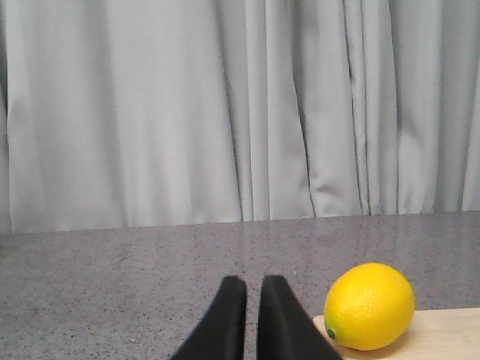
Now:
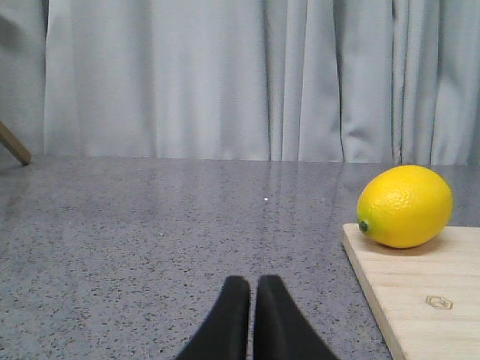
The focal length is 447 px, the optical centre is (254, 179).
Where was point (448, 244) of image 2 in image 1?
[415, 336]
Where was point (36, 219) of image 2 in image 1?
[5, 330]
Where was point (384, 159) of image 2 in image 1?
[353, 212]
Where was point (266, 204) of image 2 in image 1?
hidden
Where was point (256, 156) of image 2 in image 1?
[228, 218]
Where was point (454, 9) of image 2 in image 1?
[408, 66]
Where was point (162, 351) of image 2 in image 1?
out of view
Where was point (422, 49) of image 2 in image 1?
[380, 107]
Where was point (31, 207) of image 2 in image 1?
out of view
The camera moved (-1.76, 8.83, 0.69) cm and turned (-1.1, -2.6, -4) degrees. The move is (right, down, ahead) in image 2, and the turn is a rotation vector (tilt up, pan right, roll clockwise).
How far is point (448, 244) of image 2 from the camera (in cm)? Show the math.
In image 1: (415, 336)
Lens distortion: small
Without the rotation = (415, 336) rotated by (1.1, 2.6, 4) degrees = (426, 341)
Parallax in y = 341 - 244 = 97 px
Pixels from centre = 341 - 179 = 162 px
Depth = (focal length * move down - pixels from centre * move ahead) / parallax = (447 * 8.83 - 162 * 0.69) / 97 = (3947.01 - 111.78) / 97 = 3835.23 / 97 = 39.5 cm
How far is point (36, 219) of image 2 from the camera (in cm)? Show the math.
In image 1: (5, 330)
Lens distortion: small
Without the rotation = (5, 330) rotated by (1.1, 2.6, 4) degrees = (23, 301)
Parallax in y = 301 - 219 = 82 px
Pixels from centre = 301 - 179 = 122 px
Depth = (focal length * move down - pixels from centre * move ahead) / parallax = (447 * 8.83 - 122 * 0.69) / 82 = (3947.01 - 84.18) / 82 = 3862.83 / 82 = 47.1 cm
